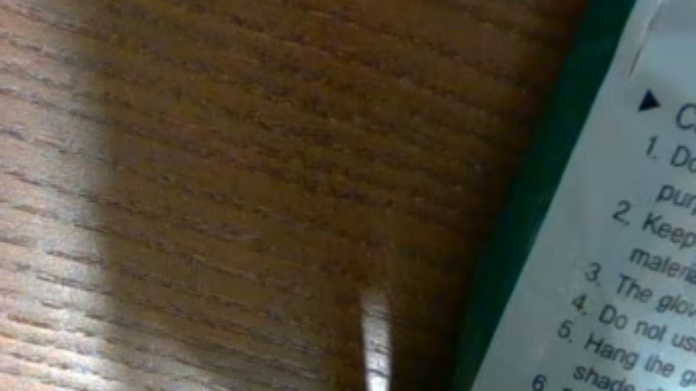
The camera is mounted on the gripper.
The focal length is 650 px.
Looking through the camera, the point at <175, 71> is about 7.5 cm away.
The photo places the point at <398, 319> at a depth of 8.6 cm.
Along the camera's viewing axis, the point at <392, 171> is 7.9 cm out.
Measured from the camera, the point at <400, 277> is 8.4 cm away.
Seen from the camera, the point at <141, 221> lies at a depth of 8.1 cm.
